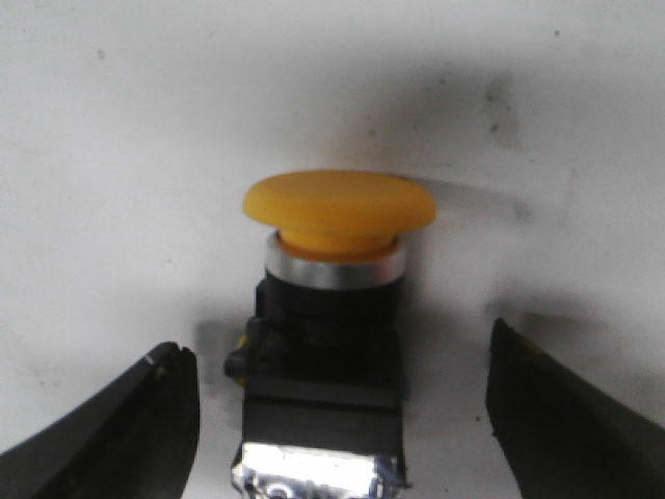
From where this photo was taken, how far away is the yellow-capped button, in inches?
3.6 in
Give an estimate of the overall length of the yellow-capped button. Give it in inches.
1.5 in
